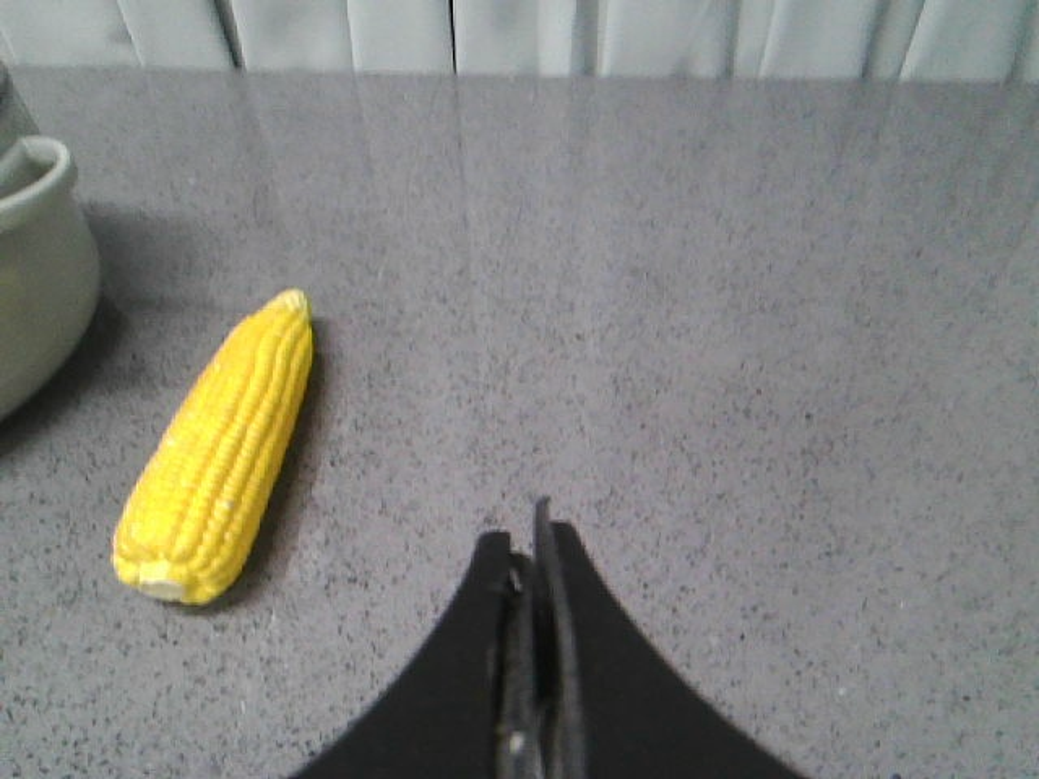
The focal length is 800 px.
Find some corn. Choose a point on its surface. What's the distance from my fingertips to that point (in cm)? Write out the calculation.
Where the fingertips would meet: pixel (534, 590), depth: about 11.7 cm
Corn: pixel (185, 534), depth: about 30.3 cm
Forward = object depth - fingertip depth = 30.3 - 11.7 = 18.6 cm
Right of the fingertips: about -12.6 cm
Down from the fingertips: about 3.0 cm
Straight-line distance = sqrt(forward^2 + right^2 + down^2) = sqrt(18.6^2 + (-12.6)^2 + 3.0^2) = 22.7 cm
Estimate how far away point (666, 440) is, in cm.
38.9
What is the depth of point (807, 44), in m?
0.675
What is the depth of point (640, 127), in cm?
63.1
